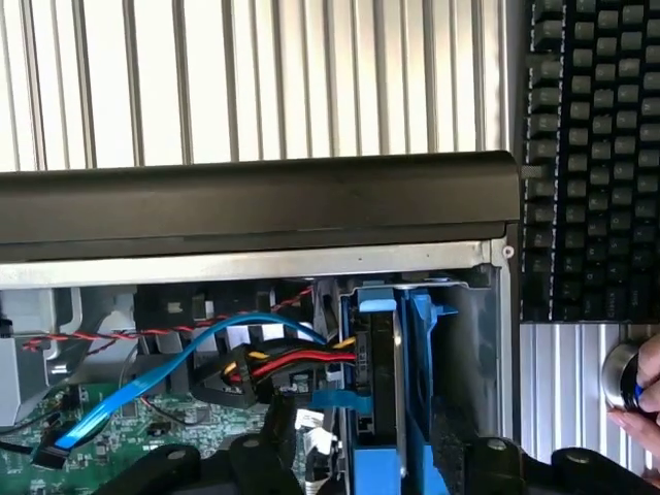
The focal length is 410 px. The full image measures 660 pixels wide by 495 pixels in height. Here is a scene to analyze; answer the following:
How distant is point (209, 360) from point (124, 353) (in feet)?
0.419

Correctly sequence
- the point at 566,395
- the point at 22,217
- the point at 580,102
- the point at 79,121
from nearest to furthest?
the point at 22,217, the point at 580,102, the point at 79,121, the point at 566,395

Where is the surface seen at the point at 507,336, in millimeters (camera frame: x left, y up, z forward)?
(-75, -36, 171)

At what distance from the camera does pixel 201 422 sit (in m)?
0.322

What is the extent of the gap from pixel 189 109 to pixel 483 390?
0.295 m

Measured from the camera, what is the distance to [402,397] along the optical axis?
190 millimetres

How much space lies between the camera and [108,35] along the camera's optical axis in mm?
324

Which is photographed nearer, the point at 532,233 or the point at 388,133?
the point at 532,233

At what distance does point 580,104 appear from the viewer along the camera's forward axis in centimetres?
29.7

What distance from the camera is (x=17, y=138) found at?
0.328 meters

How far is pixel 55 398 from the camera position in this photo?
319mm

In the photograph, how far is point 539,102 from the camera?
0.299 m

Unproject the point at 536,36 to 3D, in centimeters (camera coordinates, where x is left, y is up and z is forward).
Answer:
(-15.6, 16.2, 30.1)

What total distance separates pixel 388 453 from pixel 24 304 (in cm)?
21.9

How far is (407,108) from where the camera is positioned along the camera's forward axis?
1.091 feet

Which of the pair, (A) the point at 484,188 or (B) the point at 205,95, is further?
(B) the point at 205,95

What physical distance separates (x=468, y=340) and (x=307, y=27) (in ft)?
0.890

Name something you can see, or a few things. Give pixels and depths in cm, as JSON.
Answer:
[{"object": "disk", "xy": [380, 413], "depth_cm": 18.9}]
